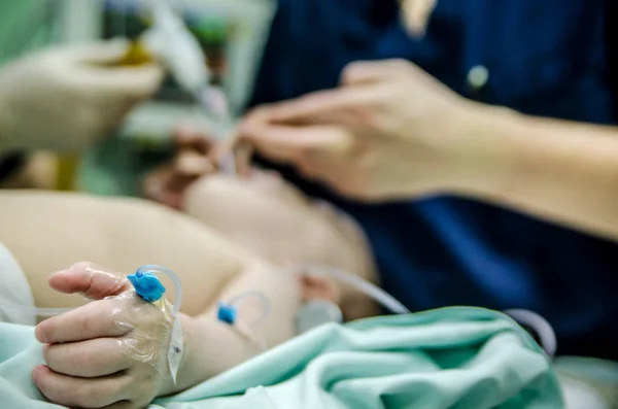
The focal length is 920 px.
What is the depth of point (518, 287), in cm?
53.2
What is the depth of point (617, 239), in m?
0.50
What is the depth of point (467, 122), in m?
0.53
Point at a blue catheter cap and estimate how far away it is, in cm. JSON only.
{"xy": [147, 285], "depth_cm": 35.6}
